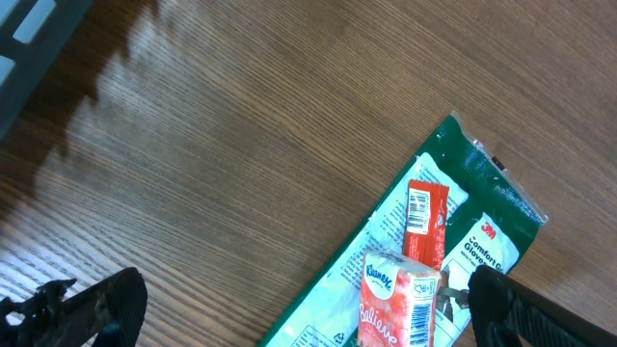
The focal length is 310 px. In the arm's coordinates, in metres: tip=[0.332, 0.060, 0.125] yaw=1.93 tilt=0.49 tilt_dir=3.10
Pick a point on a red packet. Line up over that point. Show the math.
Red packet: pixel (427, 206)
Going straight down, the gripper lands at: (270, 217)
Offset right in the image ~ 0.115 m
Offset up in the image ~ 0.008 m
Image right, in the arm's axes = (cos(yaw), sin(yaw)) = (cos(1.93), sin(1.93)) = (-0.352, 0.936)
Image up, in the arm's axes = (-sin(yaw), cos(yaw)) = (-0.936, -0.352)
Move = offset right * image right + offset up * image up = 0.115 * (-0.352, 0.936) + 0.008 * (-0.936, -0.352) = (-0.048, 0.105) m
New position = tip + move = (0.332, 0.060) + (-0.048, 0.105) = (0.284, 0.165) m
Distance to move = sqrt((-0.048)**2 + 0.105**2) = 0.115 m
Lined up before moving (within 0.02 m)? 0.115 >= 0.02, so no
